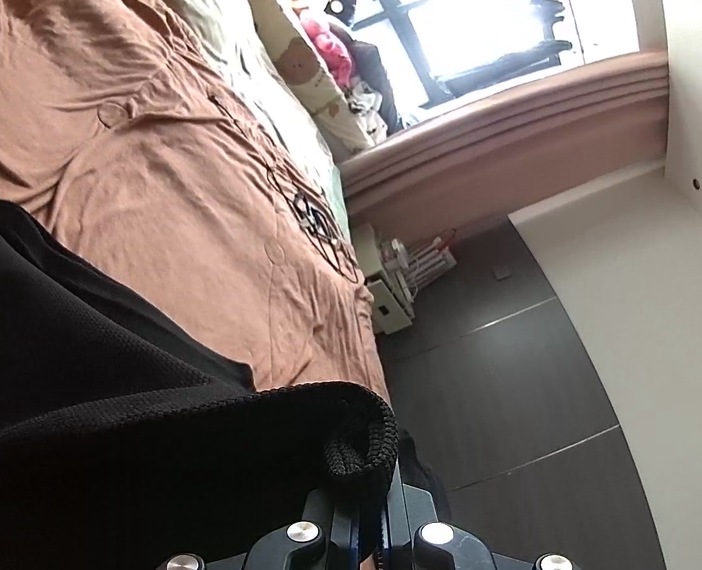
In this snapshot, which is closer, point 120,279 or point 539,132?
point 120,279

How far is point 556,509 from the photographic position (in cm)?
117.5

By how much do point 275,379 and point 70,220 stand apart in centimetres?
34.2

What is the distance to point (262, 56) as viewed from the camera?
117.8 cm

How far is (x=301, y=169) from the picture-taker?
3.463 feet

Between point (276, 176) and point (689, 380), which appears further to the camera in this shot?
point (689, 380)

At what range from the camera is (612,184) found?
1.96m

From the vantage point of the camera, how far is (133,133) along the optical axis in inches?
17.28

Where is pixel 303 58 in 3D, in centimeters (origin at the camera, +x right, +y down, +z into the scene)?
(-18.9, -91.0, 135.3)

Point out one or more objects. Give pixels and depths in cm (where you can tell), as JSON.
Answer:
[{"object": "garment", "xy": [79, 420]}, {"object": "bed cover", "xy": [110, 137], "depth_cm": 39.5}]

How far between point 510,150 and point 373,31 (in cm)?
104.7

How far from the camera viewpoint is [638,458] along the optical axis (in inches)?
45.53

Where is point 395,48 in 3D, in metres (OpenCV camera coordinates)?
(0.235, -1.398, 1.969)

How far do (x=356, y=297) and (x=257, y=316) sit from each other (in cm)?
46.6

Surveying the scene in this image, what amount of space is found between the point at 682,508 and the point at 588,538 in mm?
450

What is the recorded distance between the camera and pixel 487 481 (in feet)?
4.49

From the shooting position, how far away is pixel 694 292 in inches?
55.81

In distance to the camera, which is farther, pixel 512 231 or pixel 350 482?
pixel 512 231
